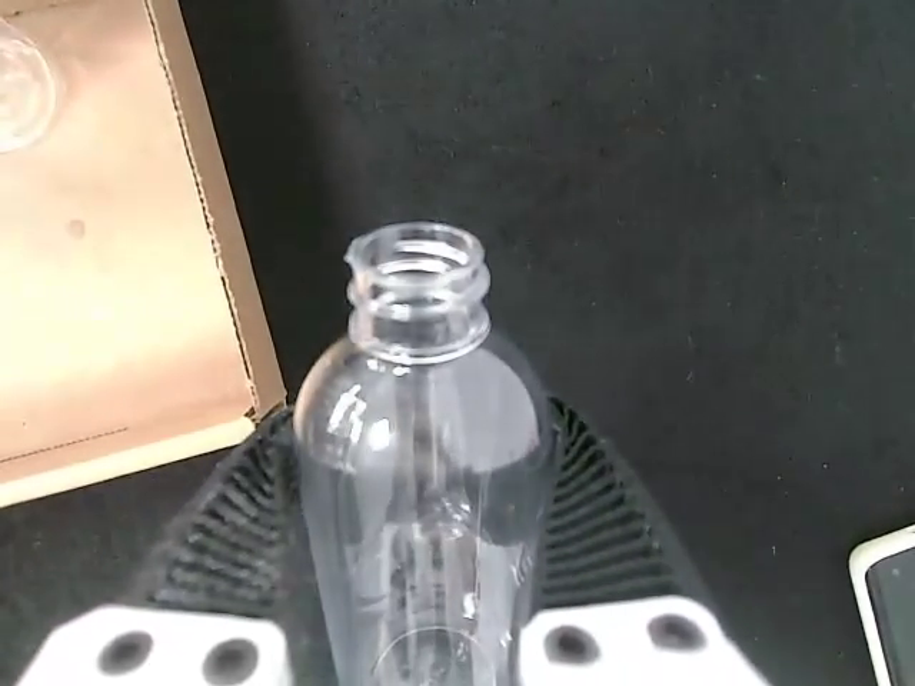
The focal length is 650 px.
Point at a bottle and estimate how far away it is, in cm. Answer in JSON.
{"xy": [423, 428], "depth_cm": 11.0}
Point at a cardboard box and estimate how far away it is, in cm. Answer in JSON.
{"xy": [137, 365], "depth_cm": 21.5}
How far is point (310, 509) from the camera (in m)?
0.113
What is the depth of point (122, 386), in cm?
21.5
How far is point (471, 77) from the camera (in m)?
0.222
